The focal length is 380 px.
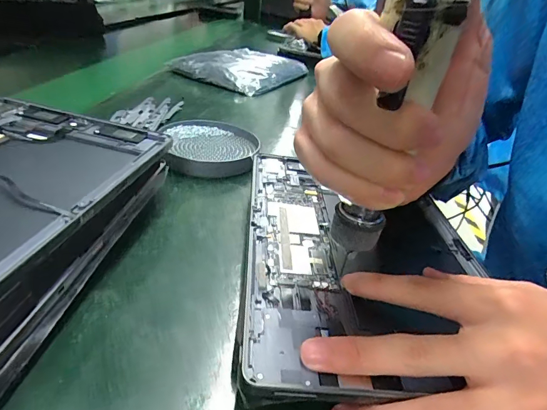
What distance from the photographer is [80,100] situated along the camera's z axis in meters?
0.748

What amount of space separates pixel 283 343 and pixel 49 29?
109.5 centimetres

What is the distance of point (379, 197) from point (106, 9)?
1753mm

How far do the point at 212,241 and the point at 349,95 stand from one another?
18.9 cm

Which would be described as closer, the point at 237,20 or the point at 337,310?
the point at 337,310

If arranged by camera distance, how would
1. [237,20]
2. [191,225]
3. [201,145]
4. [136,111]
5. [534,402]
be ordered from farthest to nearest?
[237,20] → [136,111] → [201,145] → [191,225] → [534,402]

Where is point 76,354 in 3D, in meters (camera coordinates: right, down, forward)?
(-0.105, 0.079, 0.205)

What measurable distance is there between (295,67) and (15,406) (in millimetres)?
776

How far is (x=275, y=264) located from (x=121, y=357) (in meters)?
0.103

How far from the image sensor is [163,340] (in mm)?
223

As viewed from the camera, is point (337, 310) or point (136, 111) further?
point (136, 111)

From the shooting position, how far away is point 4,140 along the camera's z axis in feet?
0.936

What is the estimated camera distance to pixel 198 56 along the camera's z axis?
71.4cm

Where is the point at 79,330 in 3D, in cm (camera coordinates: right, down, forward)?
(-11.0, 7.1, 21.7)

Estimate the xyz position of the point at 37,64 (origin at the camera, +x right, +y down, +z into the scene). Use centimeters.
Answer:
(-48.1, -28.7, 78.5)

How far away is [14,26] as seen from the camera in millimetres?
927

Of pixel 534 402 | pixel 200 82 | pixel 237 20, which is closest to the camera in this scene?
pixel 534 402

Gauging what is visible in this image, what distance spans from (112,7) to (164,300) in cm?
173.1

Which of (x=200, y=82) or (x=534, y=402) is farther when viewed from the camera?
(x=200, y=82)

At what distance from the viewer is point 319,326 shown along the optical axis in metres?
0.210

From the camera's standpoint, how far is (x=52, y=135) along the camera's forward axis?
306 millimetres

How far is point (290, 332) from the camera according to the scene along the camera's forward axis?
201 mm

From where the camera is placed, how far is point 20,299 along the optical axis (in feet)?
0.596
